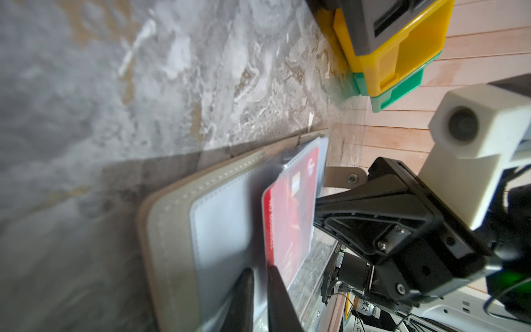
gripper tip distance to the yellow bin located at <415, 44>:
10.0 in
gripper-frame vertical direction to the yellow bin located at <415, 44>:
up
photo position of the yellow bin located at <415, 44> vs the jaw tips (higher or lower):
higher
